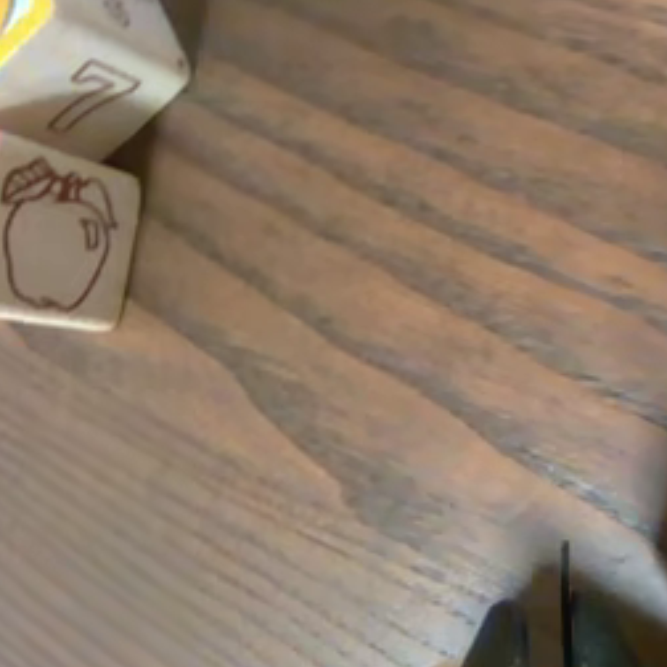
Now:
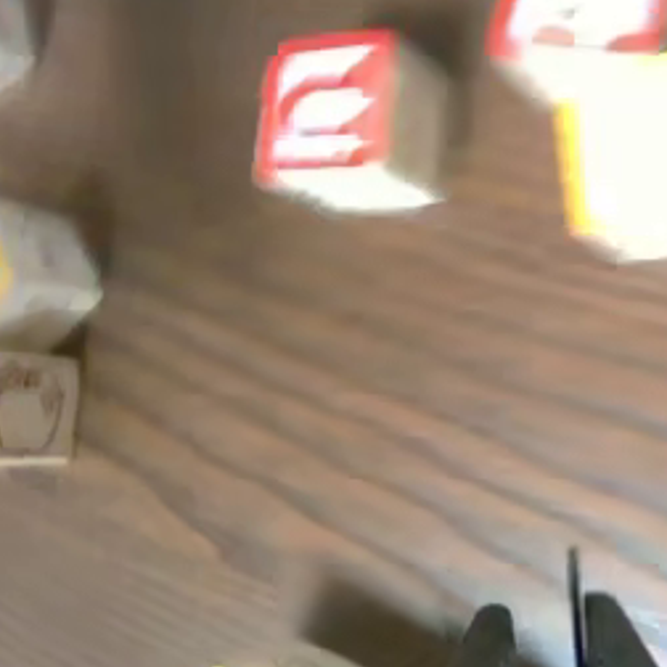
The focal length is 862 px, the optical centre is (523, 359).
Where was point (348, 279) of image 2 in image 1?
[606, 71]
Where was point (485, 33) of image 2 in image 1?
out of view
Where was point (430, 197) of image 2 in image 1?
out of view
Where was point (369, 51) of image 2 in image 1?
out of view
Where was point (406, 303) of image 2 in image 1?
out of view
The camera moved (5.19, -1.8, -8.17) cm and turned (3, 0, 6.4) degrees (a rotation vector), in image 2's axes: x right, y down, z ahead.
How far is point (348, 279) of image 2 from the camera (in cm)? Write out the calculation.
Same point in image 1: (606, 71)
Lens distortion: small
With the camera's turn undone = (606, 71) rotated by (-3, 0, -6.4) degrees = (575, 113)
Shift in x = 575 - 348 = 227 px
Pixels from centre = 575 - 523 = 52 px
Depth = (focal length * move right - pixels from centre * move ahead) / shift = (862 * 5.19 - 52 * (-8.17)) / 227 = (4473.78 - (-424.84)) / 227 = 4898.62 / 227 = 21.6 cm
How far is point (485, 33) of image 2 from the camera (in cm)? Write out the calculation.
Same point in image 1: out of view, so can't triangulate
Depth ≈ 20.5 cm
